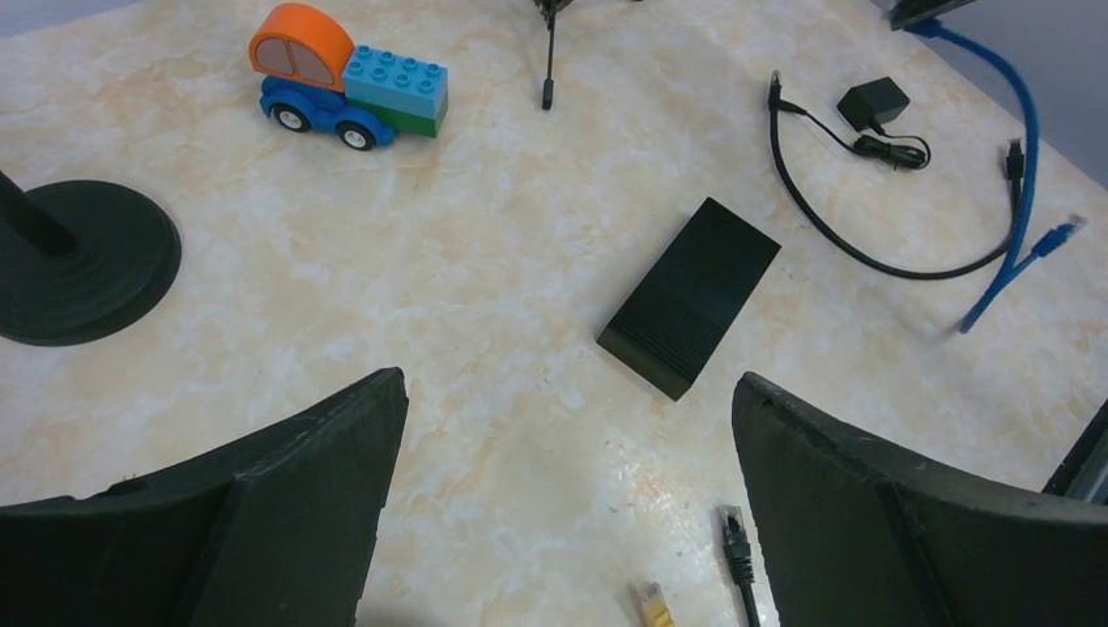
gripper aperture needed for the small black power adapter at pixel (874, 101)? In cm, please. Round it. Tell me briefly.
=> I'd estimate 6cm.
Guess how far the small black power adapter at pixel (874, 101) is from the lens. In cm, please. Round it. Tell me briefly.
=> It's about 50cm away.
